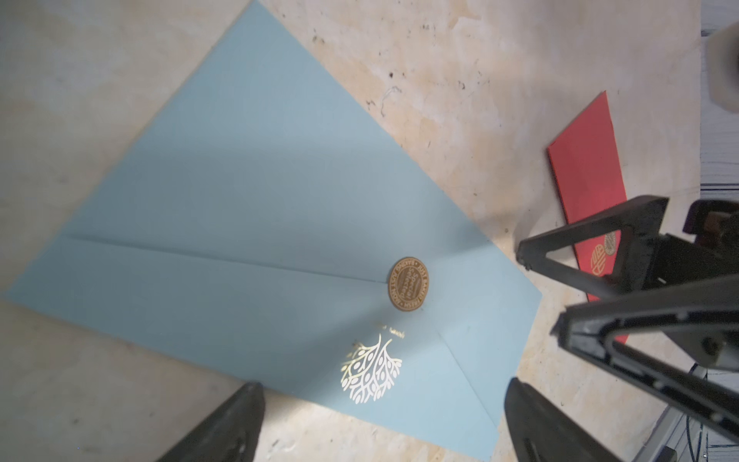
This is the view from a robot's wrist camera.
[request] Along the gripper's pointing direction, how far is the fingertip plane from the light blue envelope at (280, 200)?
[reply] 30 mm
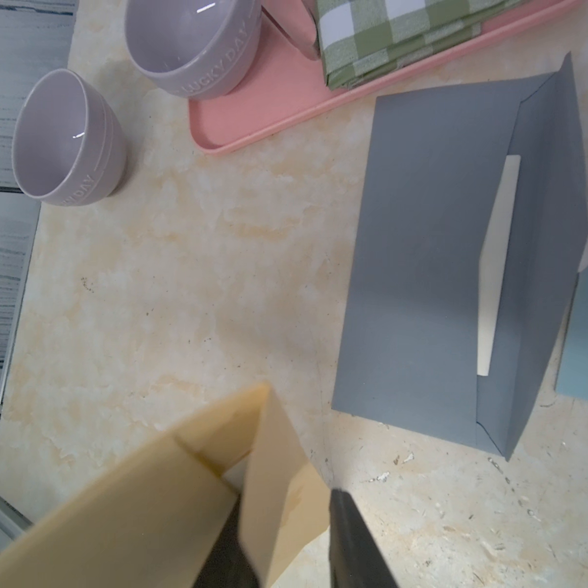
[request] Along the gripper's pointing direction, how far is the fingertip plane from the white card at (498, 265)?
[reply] 137 mm
